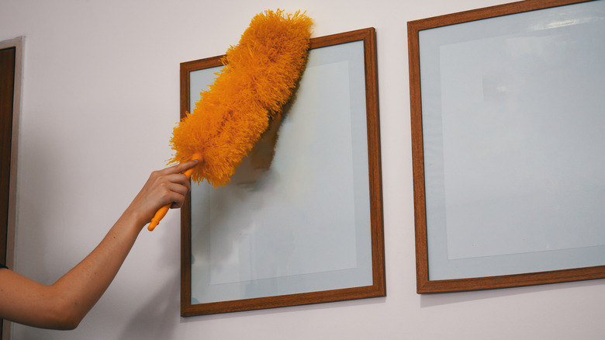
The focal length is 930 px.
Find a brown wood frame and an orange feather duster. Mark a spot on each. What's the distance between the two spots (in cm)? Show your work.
Brown wood frame: at (374, 198), depth ≈ 196.7 cm
Orange feather duster: at (242, 98), depth ≈ 195.8 cm
Offset in the image plane ≈ 35.1 cm
Depth offset = 196.7 - 195.8 = 0.9 cm
Straight-line distance = √(offset in the image plane² + depth offset²) = √(35.1² + 0.9²) = 35.1 cm
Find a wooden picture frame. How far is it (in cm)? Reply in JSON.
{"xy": [288, 244], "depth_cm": 202.3}
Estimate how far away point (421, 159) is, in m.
1.949
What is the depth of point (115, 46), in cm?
227.9
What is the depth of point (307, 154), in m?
2.035
